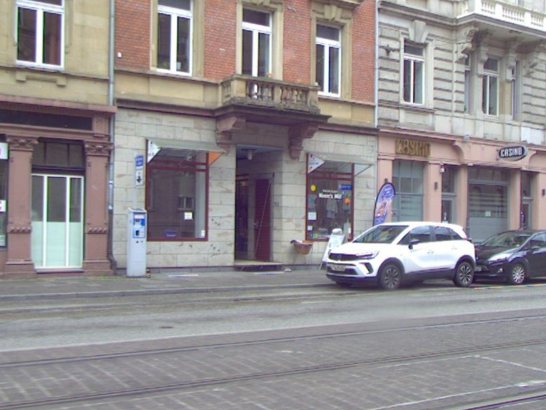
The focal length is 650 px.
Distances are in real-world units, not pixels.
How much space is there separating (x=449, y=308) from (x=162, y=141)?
348 inches

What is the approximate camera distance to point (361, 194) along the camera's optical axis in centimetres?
2118

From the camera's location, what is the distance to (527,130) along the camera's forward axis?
86.1ft

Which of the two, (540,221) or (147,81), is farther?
(540,221)

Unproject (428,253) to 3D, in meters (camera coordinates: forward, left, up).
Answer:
(16.23, -3.77, -1.15)

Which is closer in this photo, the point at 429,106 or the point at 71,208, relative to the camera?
the point at 71,208

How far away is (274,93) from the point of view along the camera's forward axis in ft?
59.9

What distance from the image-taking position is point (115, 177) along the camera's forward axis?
1645cm

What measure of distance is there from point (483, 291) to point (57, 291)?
29.6 feet

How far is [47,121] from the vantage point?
15560 mm

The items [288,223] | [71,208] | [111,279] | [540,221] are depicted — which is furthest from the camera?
[540,221]

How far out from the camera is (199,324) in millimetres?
9132

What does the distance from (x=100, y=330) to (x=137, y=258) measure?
7629mm

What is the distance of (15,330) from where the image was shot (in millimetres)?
8256

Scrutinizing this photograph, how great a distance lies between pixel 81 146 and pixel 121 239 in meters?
2.49

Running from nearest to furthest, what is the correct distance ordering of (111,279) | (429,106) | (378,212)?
(111,279) → (378,212) → (429,106)

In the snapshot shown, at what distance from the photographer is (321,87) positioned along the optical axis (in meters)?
20.7

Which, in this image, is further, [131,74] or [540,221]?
[540,221]

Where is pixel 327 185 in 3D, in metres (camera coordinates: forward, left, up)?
(22.56, -1.85, 0.64)

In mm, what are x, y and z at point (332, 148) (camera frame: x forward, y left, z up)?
(20606, -1831, 1687)

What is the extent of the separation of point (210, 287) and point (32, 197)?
5.12m

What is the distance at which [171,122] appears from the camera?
17.4 meters

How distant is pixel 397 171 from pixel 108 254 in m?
10.6
